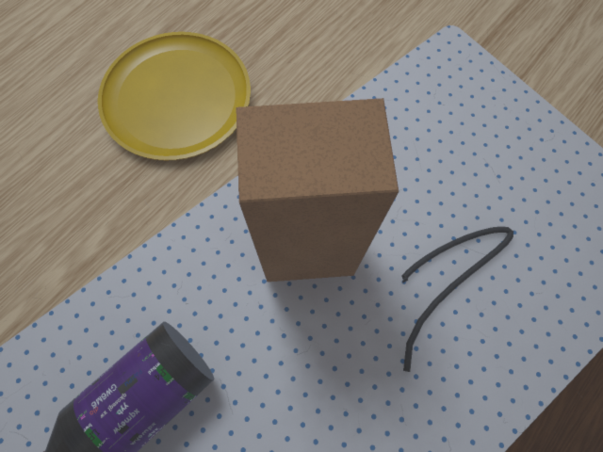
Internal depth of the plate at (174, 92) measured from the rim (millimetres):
8
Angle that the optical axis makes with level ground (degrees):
71
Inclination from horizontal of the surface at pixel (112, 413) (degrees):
7
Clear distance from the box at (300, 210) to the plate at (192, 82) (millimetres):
87
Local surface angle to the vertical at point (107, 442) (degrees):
60
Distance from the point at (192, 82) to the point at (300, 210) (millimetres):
276
